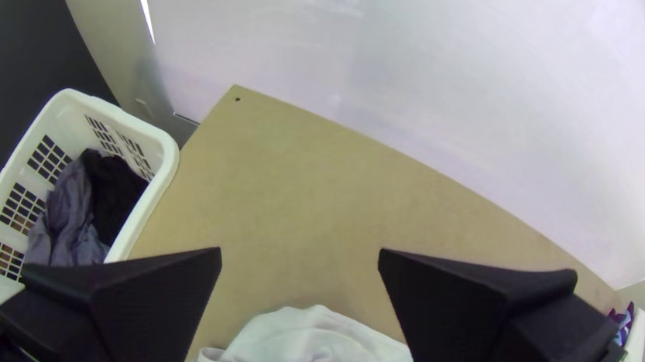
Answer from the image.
In the real scene, point (209, 102) and the black garment located at (117, 193) are separated by 35.9 centimeters, point to point.
distance from point (351, 326) to point (420, 291) is roughly 20.8 centimeters
Seen from the camera, point (420, 291) lies at a depth of 7.5 centimeters.
The estimated depth of the black garment located at (117, 193) from the camera is 44.3 centimeters.
The depth of point (209, 102) is 67.5 centimeters.
Seen from the camera, point (108, 128) lies at a depth of 34.3 centimeters.
Point (157, 82) appears at a camera distance of 70.7 centimeters.
